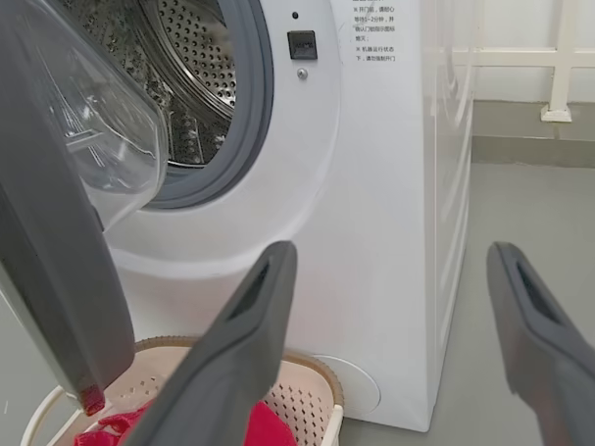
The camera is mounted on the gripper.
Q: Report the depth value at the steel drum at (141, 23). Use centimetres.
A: 73.8
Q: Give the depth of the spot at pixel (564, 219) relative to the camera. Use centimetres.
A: 84.1
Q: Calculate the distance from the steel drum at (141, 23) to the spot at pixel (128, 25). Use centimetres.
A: 2.7
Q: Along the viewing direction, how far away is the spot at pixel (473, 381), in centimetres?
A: 60.4
